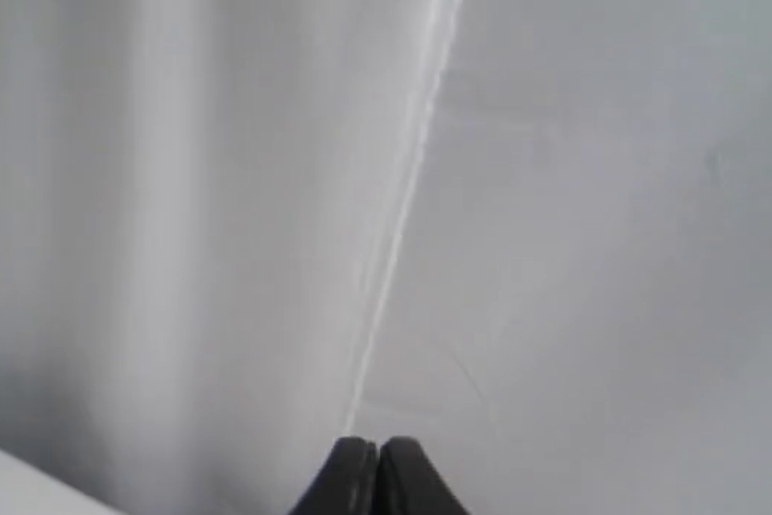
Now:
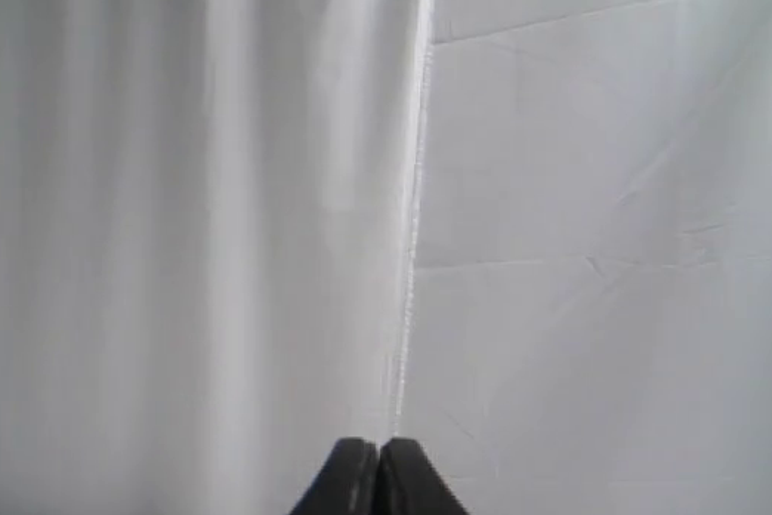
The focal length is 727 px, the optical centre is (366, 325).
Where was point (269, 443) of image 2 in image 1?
[208, 321]
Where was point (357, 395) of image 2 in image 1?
[329, 290]
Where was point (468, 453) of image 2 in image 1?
[463, 399]
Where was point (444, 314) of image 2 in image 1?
[471, 206]
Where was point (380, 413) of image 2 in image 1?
[357, 320]
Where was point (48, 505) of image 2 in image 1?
out of view
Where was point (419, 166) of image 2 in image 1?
out of view
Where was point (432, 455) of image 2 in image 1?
[416, 389]
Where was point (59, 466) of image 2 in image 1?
out of view
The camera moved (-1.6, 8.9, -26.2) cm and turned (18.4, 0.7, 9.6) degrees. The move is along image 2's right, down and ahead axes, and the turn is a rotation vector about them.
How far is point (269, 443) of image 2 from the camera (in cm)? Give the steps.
Match in image 1: (208, 321)
Lens distortion: small
Corrected for the turn = (208, 321) rotated by (-18.4, -0.7, -9.6) degrees = (211, 591)
Shift in y = 591 - 443 = 148 px
Pixels from centre = 591 - 325 = 266 px
Depth = (focal length * move down - pixels from centre * move ahead) / shift = (727 * 8.9 - 266 * (-26.2)) / 148 = (6470.3 - (-6969.2)) / 148 = 13439.5 / 148 = 90.8 cm
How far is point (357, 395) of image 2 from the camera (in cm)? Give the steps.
Match in image 1: (329, 290)
Lens distortion: small
Corrected for the turn = (329, 290) rotated by (-18.4, -0.7, -9.6) degrees = (333, 535)
Shift in y = 535 - 395 = 140 px
Pixels from centre = 535 - 325 = 210 px
Depth = (focal length * move down - pixels from centre * move ahead) / shift = (727 * 8.9 - 210 * (-26.2)) / 140 = (6470.3 - (-5502)) / 140 = 11972.3 / 140 = 85.5 cm
